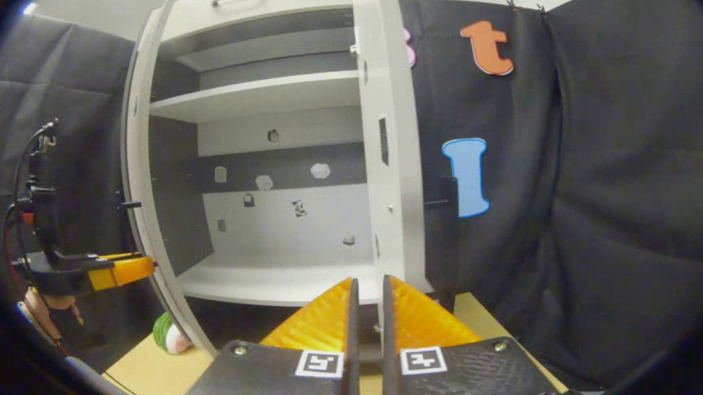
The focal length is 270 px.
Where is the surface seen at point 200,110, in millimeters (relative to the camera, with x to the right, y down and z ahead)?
(-294, -179, 418)

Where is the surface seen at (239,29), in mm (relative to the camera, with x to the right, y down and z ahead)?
(-204, -324, 339)

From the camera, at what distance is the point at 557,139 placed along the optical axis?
797 mm

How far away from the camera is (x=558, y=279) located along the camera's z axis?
79.1cm

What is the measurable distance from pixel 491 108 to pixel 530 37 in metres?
0.479

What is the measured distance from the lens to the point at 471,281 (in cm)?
102.9

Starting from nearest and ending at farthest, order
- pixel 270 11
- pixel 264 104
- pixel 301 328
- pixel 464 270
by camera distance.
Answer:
1. pixel 301 328
2. pixel 270 11
3. pixel 264 104
4. pixel 464 270

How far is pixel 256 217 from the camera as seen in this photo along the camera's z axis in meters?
0.567

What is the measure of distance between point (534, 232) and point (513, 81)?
0.732m

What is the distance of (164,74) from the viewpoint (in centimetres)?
38.1

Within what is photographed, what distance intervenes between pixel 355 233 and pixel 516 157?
75.6 cm

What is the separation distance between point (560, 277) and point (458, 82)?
1.026 metres

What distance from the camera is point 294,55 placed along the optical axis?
20.06 inches

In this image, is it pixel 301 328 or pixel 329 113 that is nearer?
pixel 301 328

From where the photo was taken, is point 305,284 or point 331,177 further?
point 331,177

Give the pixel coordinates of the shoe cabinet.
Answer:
(267, 108)

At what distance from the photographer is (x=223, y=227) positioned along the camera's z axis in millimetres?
571

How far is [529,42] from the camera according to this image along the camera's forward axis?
75.8 centimetres
